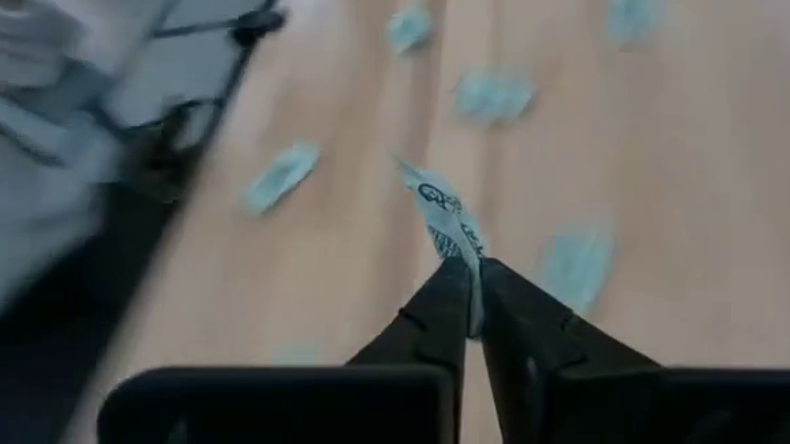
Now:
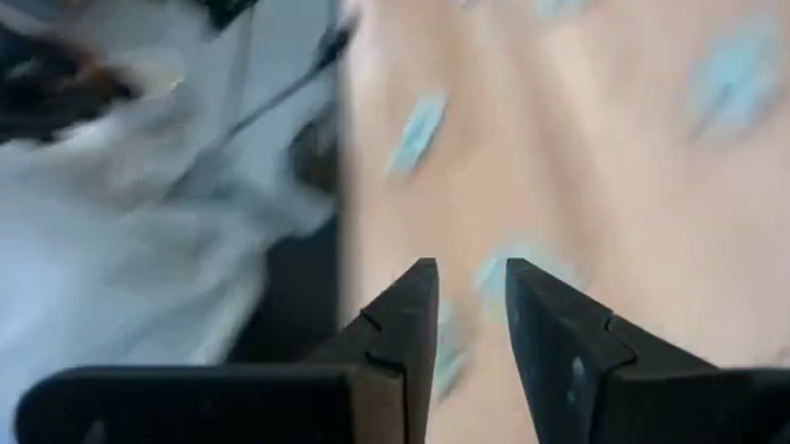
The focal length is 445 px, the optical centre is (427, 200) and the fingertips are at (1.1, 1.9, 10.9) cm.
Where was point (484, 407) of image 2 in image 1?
out of view
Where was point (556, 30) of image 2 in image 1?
[458, 131]
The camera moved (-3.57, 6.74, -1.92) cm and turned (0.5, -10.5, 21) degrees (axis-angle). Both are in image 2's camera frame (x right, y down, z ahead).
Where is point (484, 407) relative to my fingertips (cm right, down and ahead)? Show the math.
In image 1: out of view, so can't triangulate
Depth: about 24.1 cm
Right of the camera = (x - centre x) * depth / focal length = (484 - 427) * 24.1 / 445 = 3.1 cm
Down from the camera = (y - centre y) * depth / focal length = (407 - 200) * 24.1 / 445 = 11.2 cm
From the fingertips = (right, down, depth) - fingertips = (3.1, 11.2, 24.1) - (1.1, 1.9, 10.9) = (2.0, 9.3, 13.2) cm
Would closing now pinch that exact spot? no
